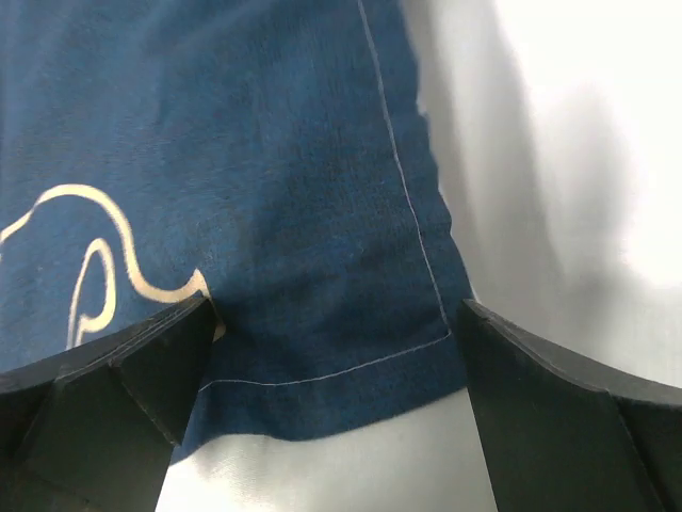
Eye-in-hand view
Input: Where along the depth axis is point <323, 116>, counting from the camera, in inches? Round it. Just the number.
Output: 6
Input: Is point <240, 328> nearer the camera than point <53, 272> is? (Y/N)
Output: Y
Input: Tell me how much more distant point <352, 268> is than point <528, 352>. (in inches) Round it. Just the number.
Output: 2
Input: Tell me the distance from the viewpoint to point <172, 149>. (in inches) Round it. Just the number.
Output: 6
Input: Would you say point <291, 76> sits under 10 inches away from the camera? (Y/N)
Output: Y
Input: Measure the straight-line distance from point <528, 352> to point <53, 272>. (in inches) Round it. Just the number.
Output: 7
